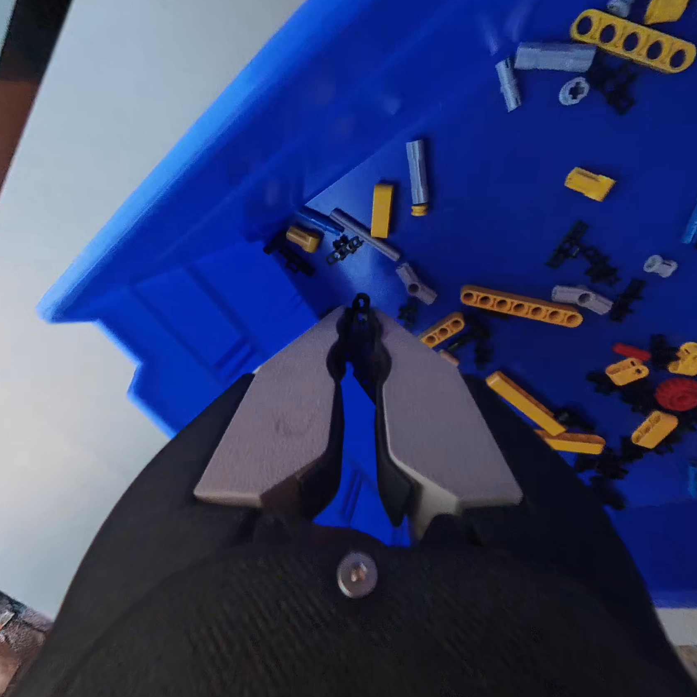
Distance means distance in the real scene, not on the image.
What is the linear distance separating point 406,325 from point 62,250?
0.759 feet

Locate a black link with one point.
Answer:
(360,304)

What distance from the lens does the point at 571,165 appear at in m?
0.126

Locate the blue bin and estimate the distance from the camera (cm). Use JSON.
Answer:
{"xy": [501, 139], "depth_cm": 12.8}

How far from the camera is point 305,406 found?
3.36 inches

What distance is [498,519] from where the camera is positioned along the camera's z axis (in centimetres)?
6.0

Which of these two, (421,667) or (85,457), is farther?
(85,457)

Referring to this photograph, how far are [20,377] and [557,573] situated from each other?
1.440 ft

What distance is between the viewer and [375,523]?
184 mm

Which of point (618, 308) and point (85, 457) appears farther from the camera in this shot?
point (85, 457)

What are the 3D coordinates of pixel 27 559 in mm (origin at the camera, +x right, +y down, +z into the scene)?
(-649, 428, 715)

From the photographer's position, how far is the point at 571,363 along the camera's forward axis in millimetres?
169

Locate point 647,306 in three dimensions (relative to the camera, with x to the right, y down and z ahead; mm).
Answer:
(137, -19, 146)

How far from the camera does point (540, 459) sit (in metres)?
0.070

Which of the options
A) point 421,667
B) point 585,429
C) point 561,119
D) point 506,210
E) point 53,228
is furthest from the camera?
point 53,228

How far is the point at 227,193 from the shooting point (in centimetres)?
9.0

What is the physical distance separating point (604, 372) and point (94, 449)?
460 mm

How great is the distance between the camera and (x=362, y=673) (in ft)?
0.137

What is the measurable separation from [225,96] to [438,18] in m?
0.045
